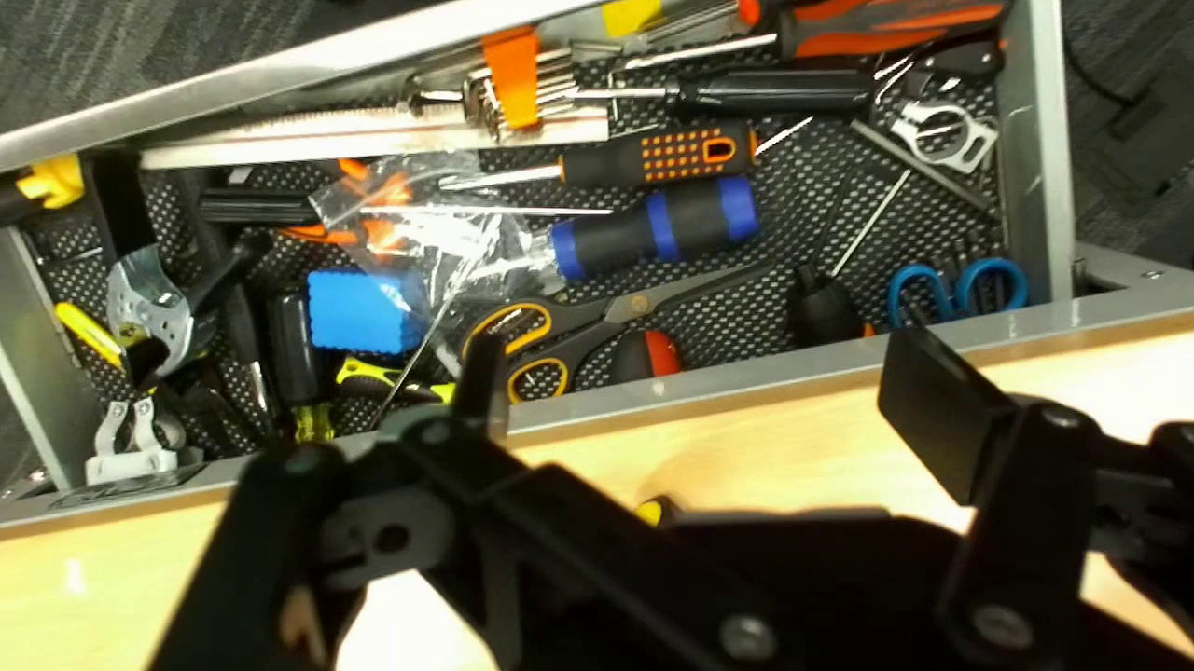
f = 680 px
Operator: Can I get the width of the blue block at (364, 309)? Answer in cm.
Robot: around 4.6 centimeters
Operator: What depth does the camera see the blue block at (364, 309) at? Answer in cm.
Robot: around 39.1 centimeters
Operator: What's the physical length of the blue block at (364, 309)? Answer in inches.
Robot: around 2.8 inches
